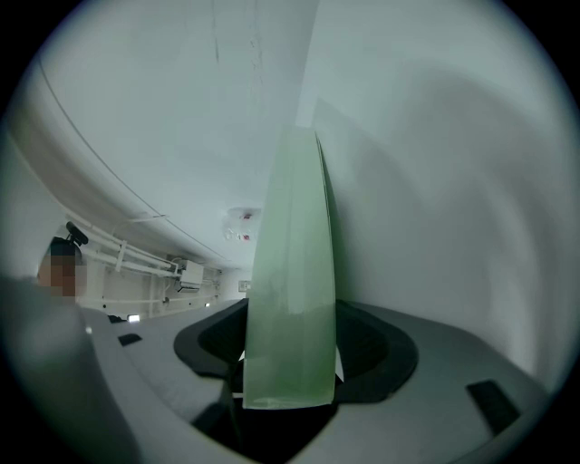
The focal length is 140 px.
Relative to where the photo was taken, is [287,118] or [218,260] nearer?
[287,118]

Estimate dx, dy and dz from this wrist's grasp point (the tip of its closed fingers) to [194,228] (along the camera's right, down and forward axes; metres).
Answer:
(-1.277, -0.103, 1.458)

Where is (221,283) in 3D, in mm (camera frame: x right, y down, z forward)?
(-2861, 2032, 4962)

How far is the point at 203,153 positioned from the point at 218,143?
12.7 cm

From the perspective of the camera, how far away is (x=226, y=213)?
4.249ft

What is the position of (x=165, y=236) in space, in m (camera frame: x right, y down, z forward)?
(-2.022, 0.054, 1.712)

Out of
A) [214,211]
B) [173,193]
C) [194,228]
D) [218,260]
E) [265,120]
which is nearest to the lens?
[265,120]

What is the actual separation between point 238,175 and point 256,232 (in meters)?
0.564

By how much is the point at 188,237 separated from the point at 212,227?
721 millimetres

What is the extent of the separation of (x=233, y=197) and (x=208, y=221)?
0.617m

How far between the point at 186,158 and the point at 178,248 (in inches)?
102.18

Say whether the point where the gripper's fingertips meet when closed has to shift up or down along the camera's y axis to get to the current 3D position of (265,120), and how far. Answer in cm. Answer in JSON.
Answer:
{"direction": "up", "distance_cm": 57.7}

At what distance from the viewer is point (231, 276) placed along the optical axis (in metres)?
5.137

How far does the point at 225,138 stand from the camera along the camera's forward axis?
1.920 ft

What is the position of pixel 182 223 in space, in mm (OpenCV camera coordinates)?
(-1340, -113, 1403)

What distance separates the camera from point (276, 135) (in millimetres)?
611

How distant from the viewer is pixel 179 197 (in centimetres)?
96.2

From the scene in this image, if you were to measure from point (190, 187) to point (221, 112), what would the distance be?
65.2 centimetres

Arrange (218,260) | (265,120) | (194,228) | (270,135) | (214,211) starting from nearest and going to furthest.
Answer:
(265,120)
(270,135)
(214,211)
(194,228)
(218,260)

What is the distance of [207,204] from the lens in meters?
1.114

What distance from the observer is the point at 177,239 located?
6.192 ft

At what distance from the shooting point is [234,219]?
1.236 metres

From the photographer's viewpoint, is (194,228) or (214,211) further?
(194,228)

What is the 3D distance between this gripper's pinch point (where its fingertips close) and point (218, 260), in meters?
4.110

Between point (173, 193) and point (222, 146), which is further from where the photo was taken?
point (173, 193)

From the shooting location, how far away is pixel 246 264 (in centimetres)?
421.1
